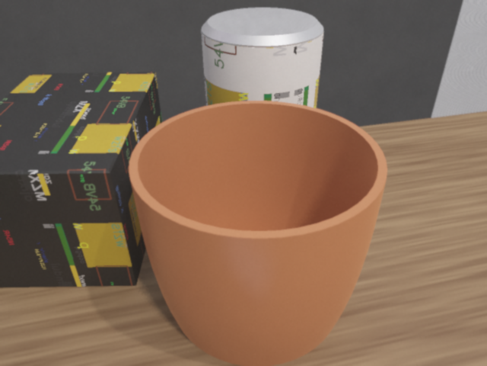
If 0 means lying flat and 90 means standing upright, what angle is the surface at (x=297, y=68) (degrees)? 90
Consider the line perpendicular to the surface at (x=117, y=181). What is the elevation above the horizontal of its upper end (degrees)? 0
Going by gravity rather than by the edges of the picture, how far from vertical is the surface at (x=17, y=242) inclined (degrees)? 0
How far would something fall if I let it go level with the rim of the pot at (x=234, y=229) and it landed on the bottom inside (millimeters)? 82
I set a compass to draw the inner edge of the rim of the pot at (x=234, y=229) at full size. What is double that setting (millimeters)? 98
